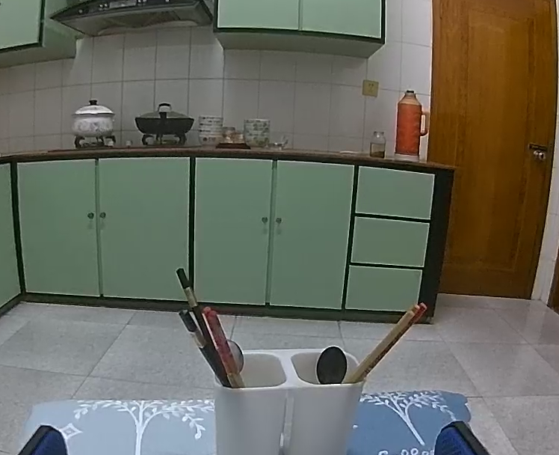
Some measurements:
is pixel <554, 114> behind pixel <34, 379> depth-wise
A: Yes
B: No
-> A
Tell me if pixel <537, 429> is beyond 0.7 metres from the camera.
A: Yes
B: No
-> A
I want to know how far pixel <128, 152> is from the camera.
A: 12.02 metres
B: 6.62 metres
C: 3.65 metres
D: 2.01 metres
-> D
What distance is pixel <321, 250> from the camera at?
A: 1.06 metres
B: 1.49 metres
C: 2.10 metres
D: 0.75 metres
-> C
